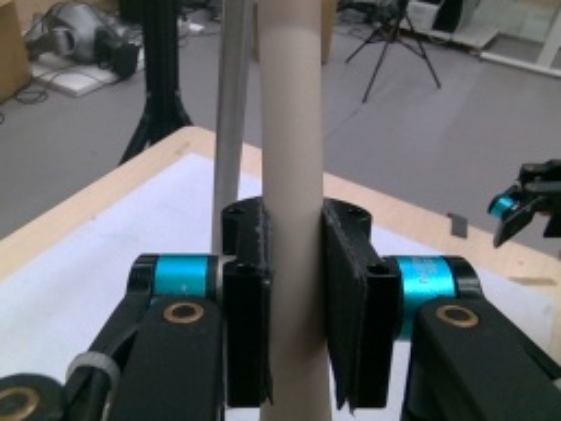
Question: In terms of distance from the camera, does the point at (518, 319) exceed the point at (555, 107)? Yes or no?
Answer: no

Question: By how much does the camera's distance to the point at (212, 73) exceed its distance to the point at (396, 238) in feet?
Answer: about 6.5 ft

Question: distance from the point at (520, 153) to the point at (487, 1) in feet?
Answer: about 8.1 ft

